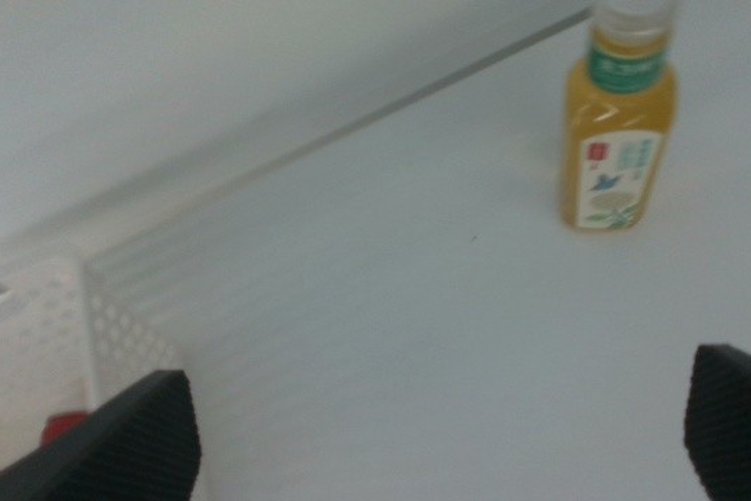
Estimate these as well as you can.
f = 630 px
Tell me the sideways offset of the juice bottle relative to the end effector.
1) 11.3cm left
2) 11.3cm right
2)
What's the forward offset of the juice bottle from the fingertips along the tool axis?
1) 25.5cm
2) 9.2cm
3) 12.9cm
4) 18.2cm
1)
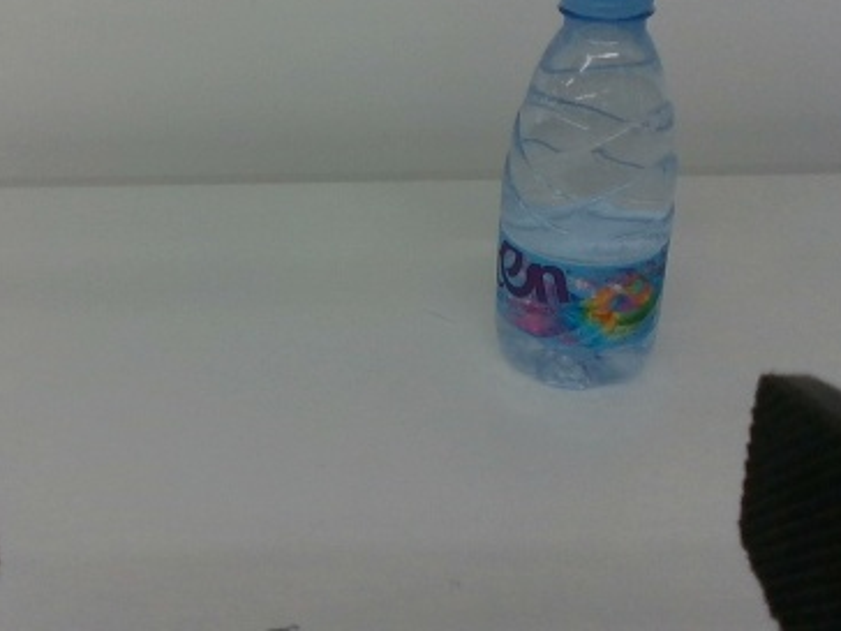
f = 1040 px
Tell me the sideways offset of the bottle relative to the end effector.
1) 8.7cm right
2) 8.7cm left
1)
What's the forward offset of the bottle from the fingertips along the tool axis?
1) 47.8cm
2) 25.7cm
2)
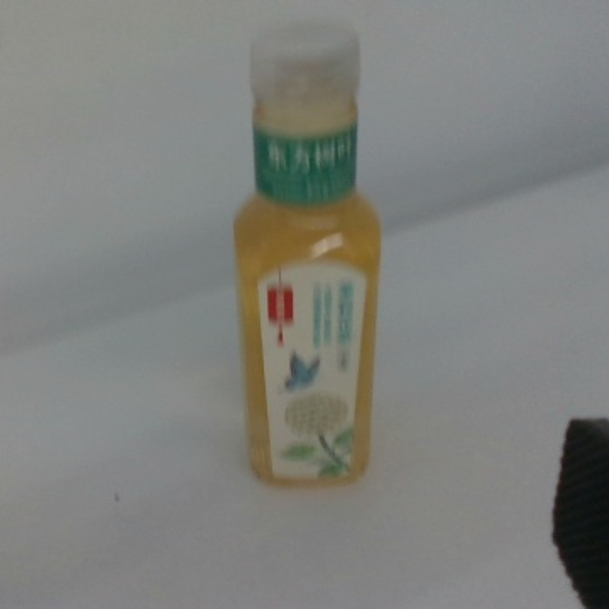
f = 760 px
Tell me the sideways offset of the juice bottle at (308, 322) relative to the end effector.
1) 3.1cm right
2) 3.1cm left
1)
What's the forward offset of the juice bottle at (308, 322) from the fingertips along the tool axis?
1) 19.2cm
2) 12.4cm
3) 8.0cm
4) 5.1cm
1)
